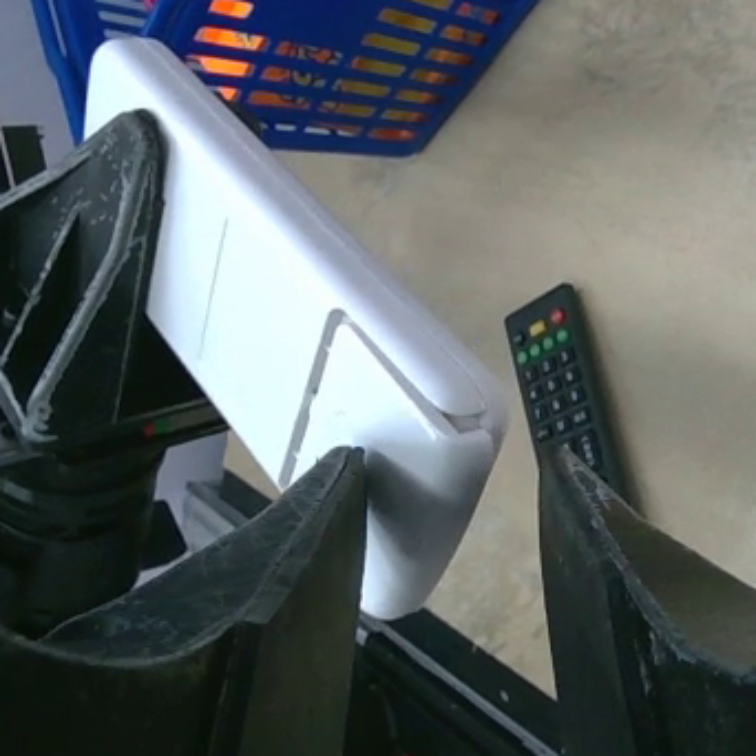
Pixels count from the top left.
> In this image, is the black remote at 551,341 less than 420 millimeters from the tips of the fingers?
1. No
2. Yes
2
